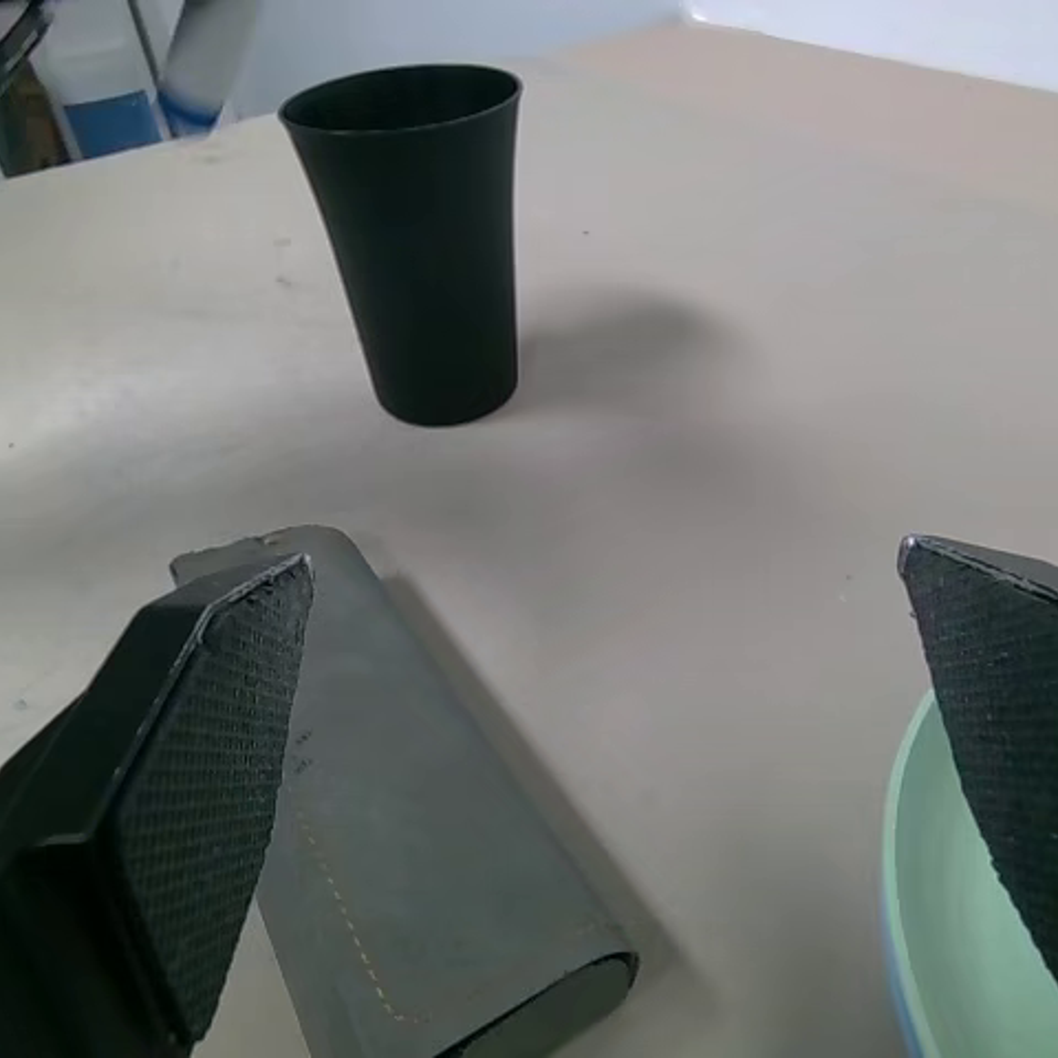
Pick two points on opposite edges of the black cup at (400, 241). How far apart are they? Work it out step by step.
True size ≈ 13.1 cm
Opposite edges: (400, 67), (400, 419)
Apparent size = 419 − 67 = 352 px
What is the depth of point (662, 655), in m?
0.24
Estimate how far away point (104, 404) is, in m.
0.37
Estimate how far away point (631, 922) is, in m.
0.19
